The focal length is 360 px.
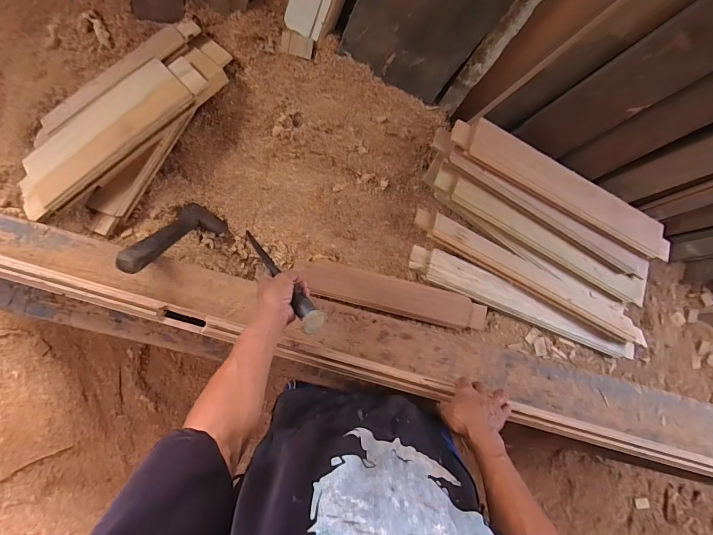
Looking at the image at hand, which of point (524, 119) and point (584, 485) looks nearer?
point (524, 119)

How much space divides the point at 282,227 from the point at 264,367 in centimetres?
49.2

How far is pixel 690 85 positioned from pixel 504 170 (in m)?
0.368

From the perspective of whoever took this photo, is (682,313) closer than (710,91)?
No

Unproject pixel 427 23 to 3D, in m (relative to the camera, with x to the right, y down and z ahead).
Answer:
(0.153, -0.530, 0.809)

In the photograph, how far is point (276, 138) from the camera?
935 millimetres

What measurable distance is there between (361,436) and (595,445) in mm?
599

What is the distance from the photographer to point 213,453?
328 millimetres

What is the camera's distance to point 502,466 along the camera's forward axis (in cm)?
51.4

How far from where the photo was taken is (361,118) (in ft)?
3.232

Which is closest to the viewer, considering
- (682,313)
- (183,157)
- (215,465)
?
(215,465)

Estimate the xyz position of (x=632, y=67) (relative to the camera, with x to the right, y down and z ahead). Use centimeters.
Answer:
(56.0, -40.8, 77.2)

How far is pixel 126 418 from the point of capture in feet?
4.024

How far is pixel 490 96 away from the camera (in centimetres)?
91.7

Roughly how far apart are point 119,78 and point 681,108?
1286mm

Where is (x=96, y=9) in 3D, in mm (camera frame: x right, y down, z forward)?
(-679, -671, 933)

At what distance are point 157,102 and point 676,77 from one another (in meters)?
1.094

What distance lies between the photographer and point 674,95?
794 mm

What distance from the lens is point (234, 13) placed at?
92.9 cm

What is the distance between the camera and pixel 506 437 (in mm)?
1403

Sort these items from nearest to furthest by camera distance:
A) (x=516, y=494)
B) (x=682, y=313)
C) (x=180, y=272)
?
1. (x=516, y=494)
2. (x=180, y=272)
3. (x=682, y=313)

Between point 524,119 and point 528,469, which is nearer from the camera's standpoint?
point 524,119

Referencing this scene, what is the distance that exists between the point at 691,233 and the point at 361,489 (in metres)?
1.293
